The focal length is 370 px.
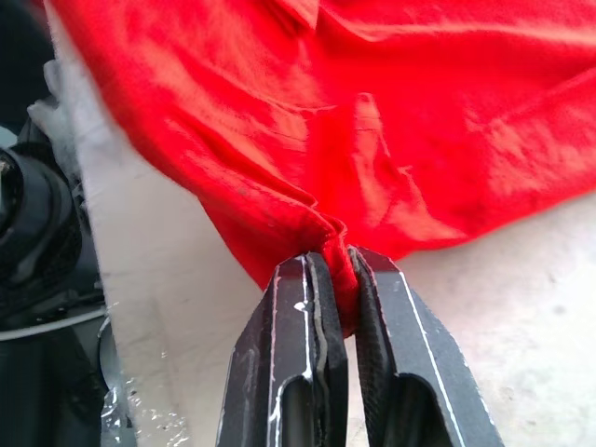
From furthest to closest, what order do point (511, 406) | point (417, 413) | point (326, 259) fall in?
point (511, 406)
point (326, 259)
point (417, 413)

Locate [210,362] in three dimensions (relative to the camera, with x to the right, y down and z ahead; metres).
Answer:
(-0.037, 0.060, 0.153)

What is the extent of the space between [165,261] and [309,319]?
0.122 meters

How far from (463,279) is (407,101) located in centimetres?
7.9

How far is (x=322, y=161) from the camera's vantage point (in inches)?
5.31

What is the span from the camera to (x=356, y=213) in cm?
12.3

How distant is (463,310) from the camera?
136 millimetres

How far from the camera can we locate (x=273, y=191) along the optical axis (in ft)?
0.330

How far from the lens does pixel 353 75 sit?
166 mm

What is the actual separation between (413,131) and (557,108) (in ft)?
0.221

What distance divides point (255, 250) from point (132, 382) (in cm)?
9.7

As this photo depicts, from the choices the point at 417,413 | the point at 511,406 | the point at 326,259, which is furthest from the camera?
the point at 511,406

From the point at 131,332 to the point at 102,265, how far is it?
3.7cm

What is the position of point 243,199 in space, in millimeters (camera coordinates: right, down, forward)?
(-14, -5, 94)

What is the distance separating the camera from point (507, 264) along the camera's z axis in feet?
0.460

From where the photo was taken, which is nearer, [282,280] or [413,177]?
[282,280]

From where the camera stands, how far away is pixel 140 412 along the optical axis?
0.150m

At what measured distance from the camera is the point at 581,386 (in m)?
0.125

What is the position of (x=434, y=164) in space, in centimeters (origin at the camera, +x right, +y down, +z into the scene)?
(5.4, -2.2, 14.4)

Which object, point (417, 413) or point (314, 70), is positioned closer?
point (417, 413)

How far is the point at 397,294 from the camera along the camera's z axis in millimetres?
70

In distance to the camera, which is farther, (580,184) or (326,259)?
(580,184)

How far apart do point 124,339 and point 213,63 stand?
0.405ft
